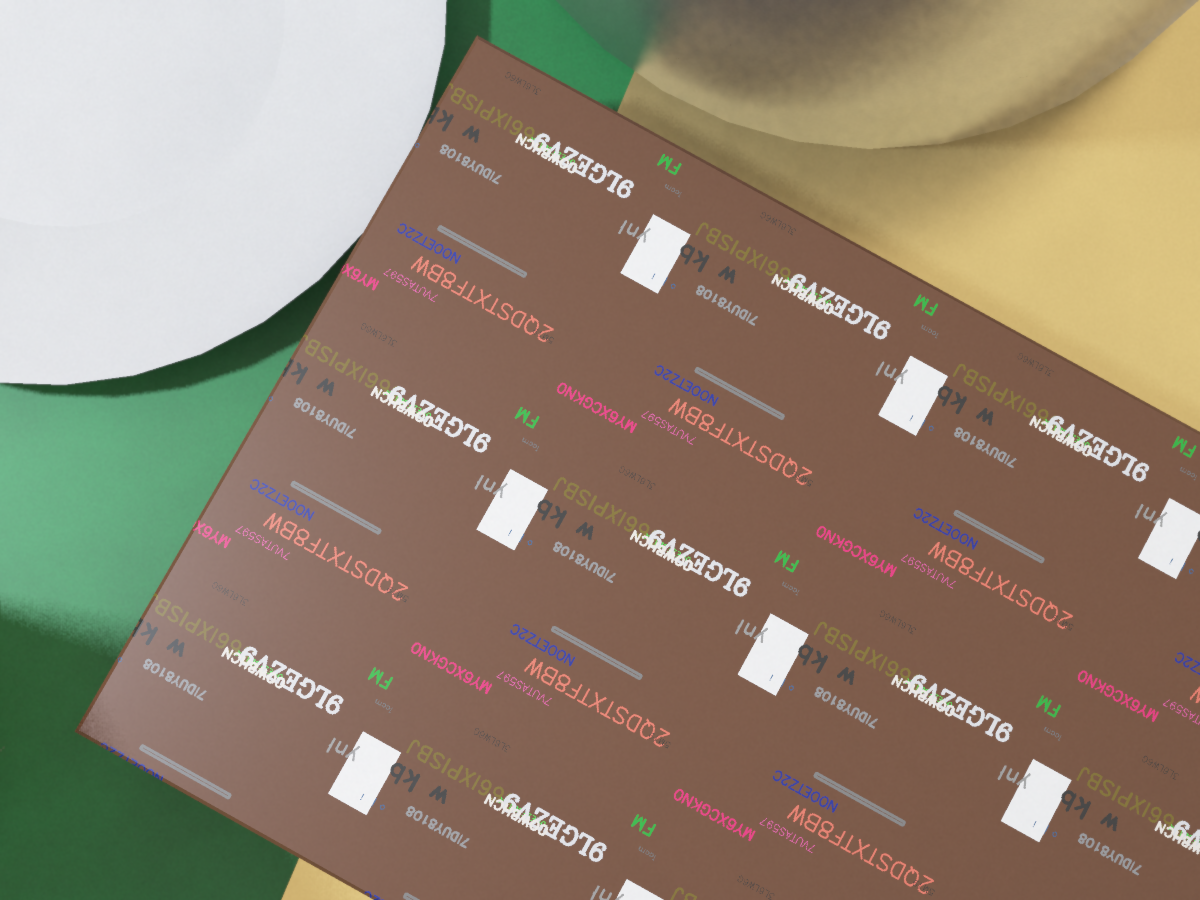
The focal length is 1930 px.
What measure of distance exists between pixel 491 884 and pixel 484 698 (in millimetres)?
36

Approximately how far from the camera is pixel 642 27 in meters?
0.42

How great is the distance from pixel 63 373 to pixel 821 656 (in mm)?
178

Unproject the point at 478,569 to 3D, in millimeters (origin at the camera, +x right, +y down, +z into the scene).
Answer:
(-24, 24, 380)

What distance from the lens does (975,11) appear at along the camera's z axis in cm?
34.5

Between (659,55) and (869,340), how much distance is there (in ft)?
0.29

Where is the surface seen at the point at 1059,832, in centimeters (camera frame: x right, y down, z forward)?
(9.0, 7.5, 37.8)

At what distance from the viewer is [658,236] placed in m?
0.39

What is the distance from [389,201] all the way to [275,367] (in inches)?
2.89

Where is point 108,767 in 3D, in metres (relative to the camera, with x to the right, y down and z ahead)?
(-0.111, 0.072, 0.435)

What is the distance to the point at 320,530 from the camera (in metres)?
0.38

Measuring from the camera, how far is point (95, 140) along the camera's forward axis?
44.5cm

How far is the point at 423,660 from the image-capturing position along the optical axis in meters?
0.38

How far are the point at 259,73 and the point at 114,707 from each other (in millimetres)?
156

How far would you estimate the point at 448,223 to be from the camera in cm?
38.6

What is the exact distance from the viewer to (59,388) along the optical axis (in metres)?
0.44

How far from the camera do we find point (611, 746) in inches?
14.85

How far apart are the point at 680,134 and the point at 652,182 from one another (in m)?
0.07
